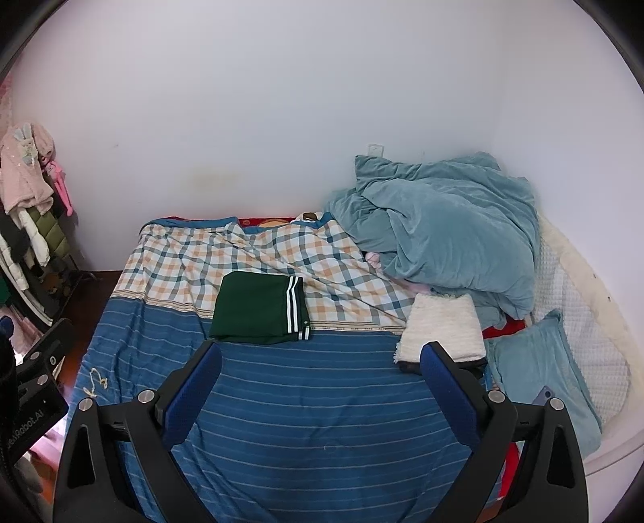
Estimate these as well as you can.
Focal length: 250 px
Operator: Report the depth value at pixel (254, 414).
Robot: 72.1 cm or so.
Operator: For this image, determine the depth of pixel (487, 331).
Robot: It's 104.7 cm away.
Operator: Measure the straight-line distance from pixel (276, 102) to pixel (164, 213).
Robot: It's about 89.9 cm.
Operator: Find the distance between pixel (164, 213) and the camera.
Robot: Roughly 124.1 cm from the viewpoint.
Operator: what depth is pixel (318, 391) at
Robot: 81.8 cm, roughly.
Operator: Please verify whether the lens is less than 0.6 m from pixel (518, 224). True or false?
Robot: False
